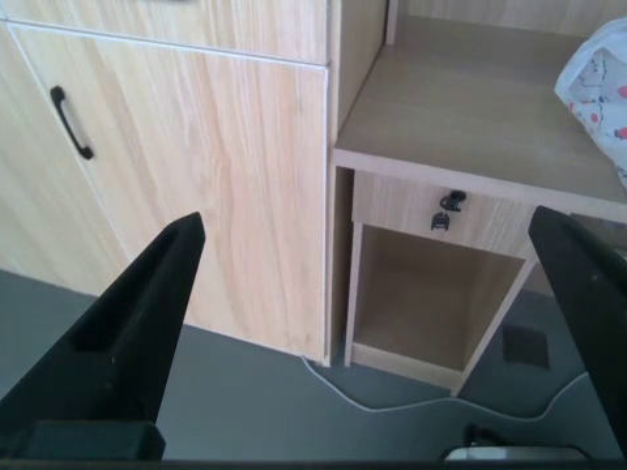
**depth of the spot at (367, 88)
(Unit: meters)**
Somewhere near 0.672 metres.

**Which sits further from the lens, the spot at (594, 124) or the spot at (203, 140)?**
The spot at (203, 140) is farther.

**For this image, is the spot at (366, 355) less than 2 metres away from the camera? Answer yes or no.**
yes

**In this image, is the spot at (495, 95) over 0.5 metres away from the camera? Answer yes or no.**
yes

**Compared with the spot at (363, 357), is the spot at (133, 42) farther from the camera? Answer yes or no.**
no

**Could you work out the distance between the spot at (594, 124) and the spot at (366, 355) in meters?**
Around 0.703 metres, point to point.

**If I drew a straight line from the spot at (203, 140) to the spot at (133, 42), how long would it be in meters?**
About 0.148 metres.

